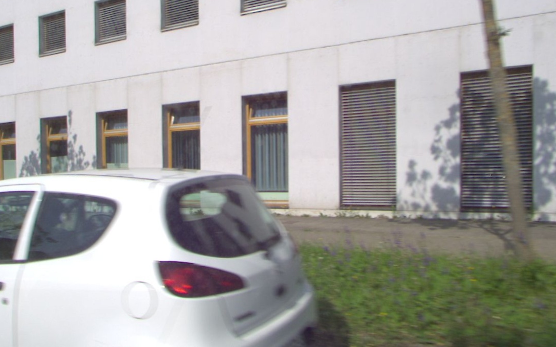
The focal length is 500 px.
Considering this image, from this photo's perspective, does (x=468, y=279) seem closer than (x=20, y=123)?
Yes

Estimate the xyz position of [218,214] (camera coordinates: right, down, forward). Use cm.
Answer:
(-35, 23, 286)

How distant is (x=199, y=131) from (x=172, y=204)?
41.6 feet

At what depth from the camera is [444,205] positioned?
1160 cm

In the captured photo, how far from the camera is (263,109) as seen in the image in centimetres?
1420

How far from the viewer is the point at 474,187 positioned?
38.0 feet

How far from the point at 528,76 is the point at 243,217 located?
34.0 ft

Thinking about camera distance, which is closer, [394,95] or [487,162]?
[487,162]

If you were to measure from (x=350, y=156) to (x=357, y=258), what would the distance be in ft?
22.3

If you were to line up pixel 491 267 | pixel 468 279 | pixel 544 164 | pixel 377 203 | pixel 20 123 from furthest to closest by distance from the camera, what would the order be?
pixel 20 123 > pixel 377 203 > pixel 544 164 > pixel 491 267 > pixel 468 279

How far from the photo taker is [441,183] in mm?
11652

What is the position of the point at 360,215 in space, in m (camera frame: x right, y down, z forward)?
(1.94, 0.99, 12.35)

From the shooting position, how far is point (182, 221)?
8.42ft

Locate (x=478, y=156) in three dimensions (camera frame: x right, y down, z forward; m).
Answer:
(4.32, -0.34, 11.59)

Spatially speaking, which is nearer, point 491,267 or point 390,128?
point 491,267

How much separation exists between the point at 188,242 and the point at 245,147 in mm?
11325

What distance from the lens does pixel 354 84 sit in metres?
12.5

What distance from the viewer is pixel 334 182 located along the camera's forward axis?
12.6 meters

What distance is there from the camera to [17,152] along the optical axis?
20.0 m

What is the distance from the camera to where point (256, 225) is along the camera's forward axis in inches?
124

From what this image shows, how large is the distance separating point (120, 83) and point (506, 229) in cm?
1138

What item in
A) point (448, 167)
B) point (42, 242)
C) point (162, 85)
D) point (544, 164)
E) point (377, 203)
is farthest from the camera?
point (162, 85)

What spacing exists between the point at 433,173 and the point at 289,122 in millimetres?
3725
